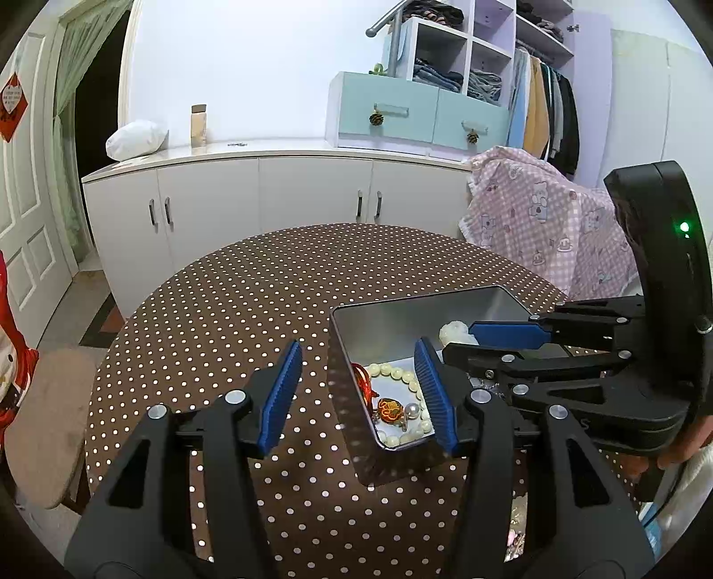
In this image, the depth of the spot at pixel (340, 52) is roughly 96.1 centimeters.
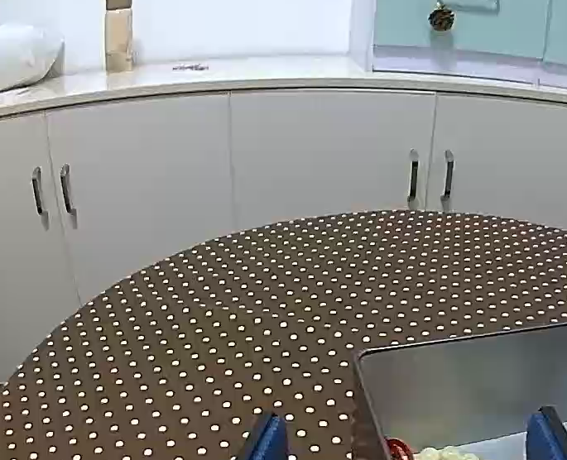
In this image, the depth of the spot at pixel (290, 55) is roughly 129.2 centimeters.
